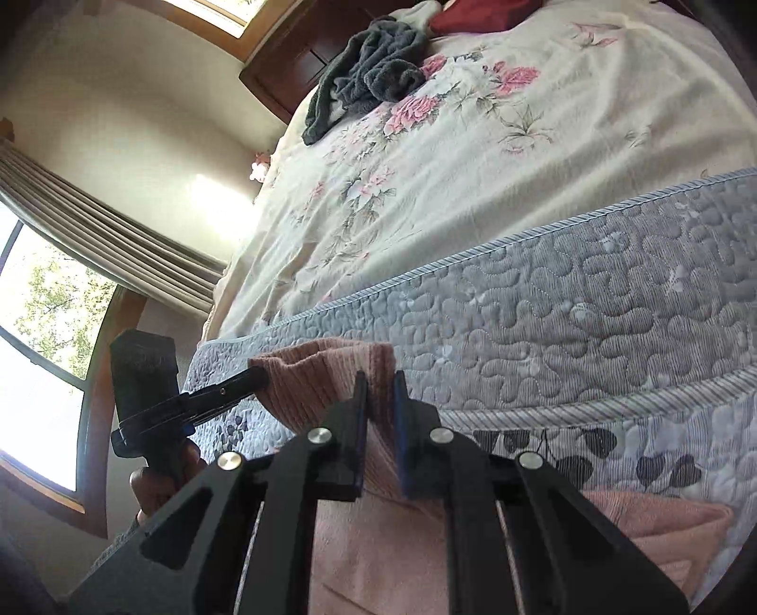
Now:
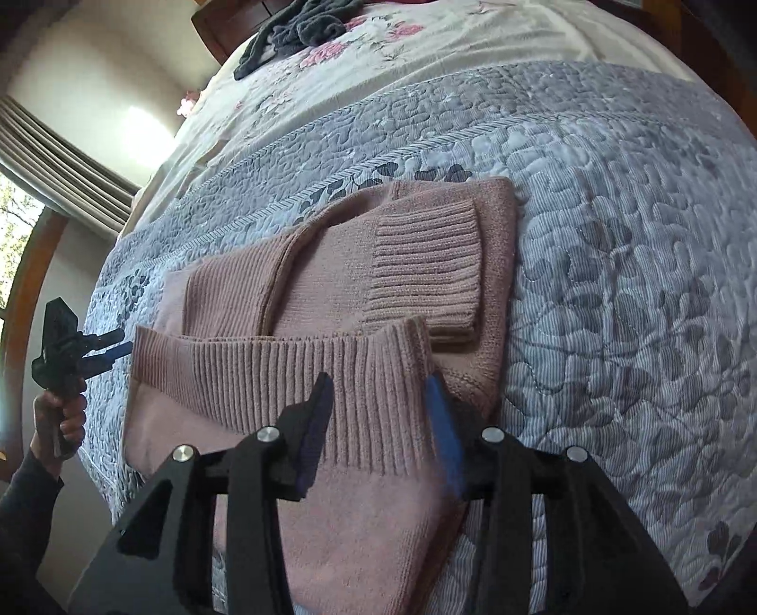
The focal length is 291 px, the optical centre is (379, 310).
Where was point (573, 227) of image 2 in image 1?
out of view
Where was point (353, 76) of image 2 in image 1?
[476, 163]
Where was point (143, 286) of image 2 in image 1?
[241, 430]
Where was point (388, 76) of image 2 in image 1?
[546, 181]
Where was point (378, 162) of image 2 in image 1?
[585, 417]
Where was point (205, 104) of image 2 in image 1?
[278, 175]
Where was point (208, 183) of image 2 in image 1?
[303, 319]
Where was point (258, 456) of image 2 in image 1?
on the gripper
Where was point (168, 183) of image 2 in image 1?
[250, 284]
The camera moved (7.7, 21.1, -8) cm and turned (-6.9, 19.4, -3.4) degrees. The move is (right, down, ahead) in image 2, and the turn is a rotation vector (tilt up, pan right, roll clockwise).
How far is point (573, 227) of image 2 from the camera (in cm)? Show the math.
In image 1: out of view, so can't triangulate
Depth ≈ 15.0 cm
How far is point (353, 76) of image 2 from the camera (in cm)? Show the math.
In image 1: (476, 163)
Lens distortion: too large to triangulate
Depth ≈ 41.7 cm
